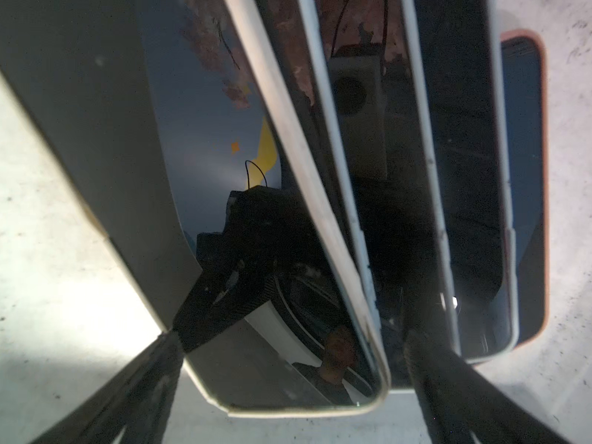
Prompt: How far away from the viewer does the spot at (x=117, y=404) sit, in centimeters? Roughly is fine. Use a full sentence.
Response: The camera sees the spot at (x=117, y=404) at a depth of 7 cm.

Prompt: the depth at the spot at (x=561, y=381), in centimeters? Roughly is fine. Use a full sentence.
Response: The camera is separated from the spot at (x=561, y=381) by 17 cm.

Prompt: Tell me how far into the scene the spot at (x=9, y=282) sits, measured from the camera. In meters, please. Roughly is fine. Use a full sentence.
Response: Along the camera's viewing axis, the spot at (x=9, y=282) is 0.10 m out.

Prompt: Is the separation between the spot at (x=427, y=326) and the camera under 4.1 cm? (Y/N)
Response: N

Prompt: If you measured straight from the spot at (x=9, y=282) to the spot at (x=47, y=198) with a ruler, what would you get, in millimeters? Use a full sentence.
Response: The direct distance between the spot at (x=9, y=282) and the spot at (x=47, y=198) works out to 38 mm.

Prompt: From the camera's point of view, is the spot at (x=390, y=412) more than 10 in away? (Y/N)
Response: N

